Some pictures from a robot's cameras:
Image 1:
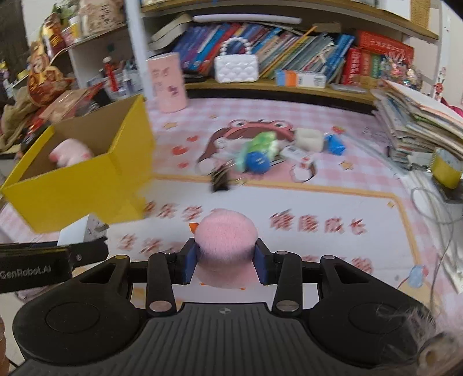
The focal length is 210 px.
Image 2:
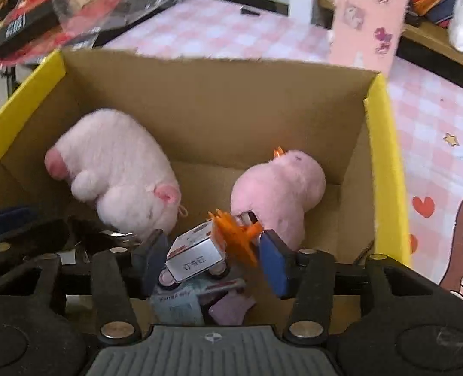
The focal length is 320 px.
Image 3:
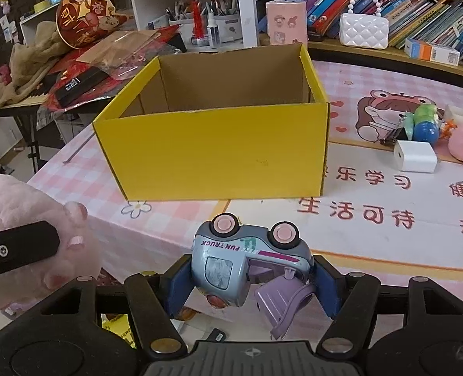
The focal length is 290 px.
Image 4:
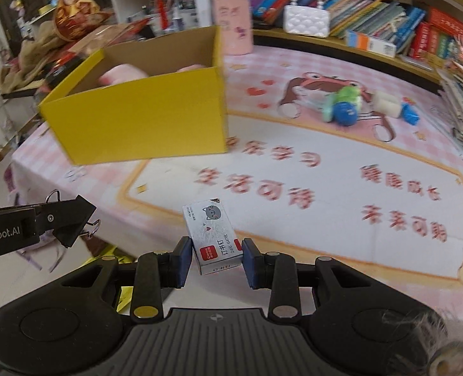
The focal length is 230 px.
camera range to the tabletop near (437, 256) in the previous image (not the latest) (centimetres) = 24.0
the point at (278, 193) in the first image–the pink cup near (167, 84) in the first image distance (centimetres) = 41.3
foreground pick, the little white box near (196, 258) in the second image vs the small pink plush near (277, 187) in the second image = little white box
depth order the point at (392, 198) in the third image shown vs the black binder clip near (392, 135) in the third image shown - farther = black binder clip near (392, 135) in the third image shown
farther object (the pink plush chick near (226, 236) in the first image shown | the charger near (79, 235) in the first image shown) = charger
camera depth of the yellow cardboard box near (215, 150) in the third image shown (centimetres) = 29.6
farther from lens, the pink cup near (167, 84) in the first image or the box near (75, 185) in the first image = pink cup
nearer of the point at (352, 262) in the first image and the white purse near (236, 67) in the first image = point at (352, 262) in the first image
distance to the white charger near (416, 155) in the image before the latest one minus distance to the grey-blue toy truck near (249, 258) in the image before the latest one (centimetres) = 20.0
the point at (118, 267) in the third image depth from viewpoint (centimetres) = 43.1
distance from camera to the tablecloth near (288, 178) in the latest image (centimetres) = 27.5
